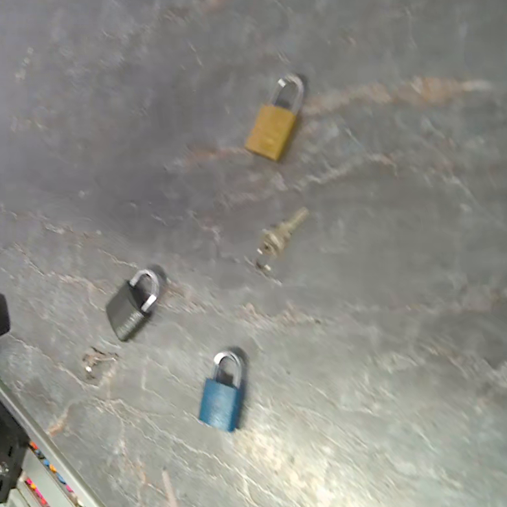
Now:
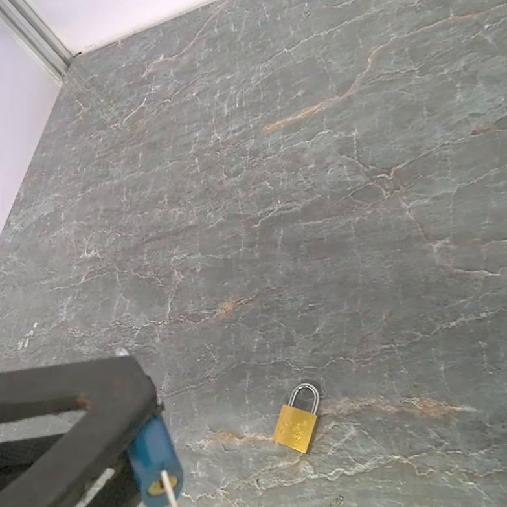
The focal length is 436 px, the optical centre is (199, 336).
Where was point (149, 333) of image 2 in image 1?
[136, 42]
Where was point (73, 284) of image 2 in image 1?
out of view
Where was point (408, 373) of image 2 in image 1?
[418, 46]
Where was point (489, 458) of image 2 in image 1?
[487, 147]
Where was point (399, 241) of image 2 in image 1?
out of view
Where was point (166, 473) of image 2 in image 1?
moved
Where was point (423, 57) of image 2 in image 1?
out of view
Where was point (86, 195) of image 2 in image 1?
out of view
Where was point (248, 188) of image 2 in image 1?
out of view
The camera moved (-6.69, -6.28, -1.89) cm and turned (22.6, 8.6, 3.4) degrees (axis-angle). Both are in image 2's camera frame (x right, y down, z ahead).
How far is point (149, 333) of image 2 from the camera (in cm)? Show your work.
In image 1: (136, 42)
Lens distortion: small, but non-square pixels can throw off triangulation
Estimated depth ≈ 40.0 cm
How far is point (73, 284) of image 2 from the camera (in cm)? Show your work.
In image 1: out of view, so can't triangulate
Estimated depth ≈ 49.1 cm
